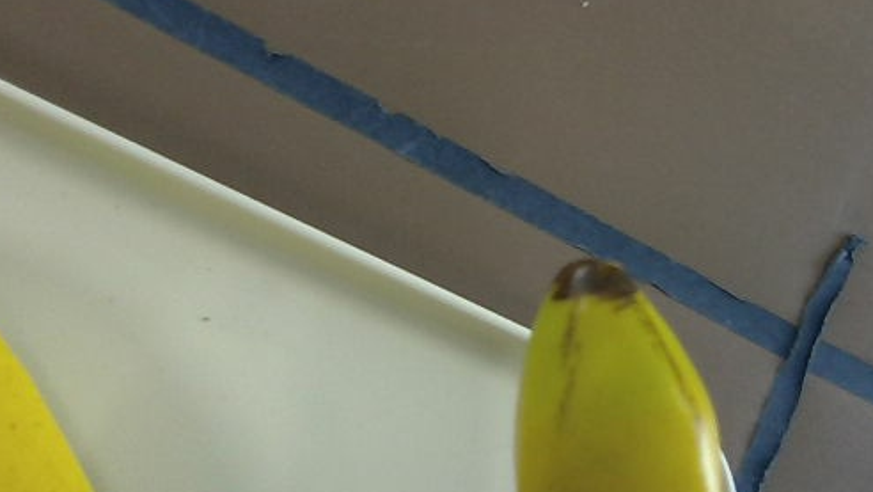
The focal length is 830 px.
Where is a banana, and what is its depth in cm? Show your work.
Location: (616, 423)
Opposite edges: (519, 417), (714, 417)
Size in the image = 714 - 519 = 195 px
Physical size ≈ 3.0 cm
Distance from the camera = focal length * physical size / size in the image = 830 * 3.0 / 195 = 12.8 cm
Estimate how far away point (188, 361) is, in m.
0.192
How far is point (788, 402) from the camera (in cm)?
23.3
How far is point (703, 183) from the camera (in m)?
0.234
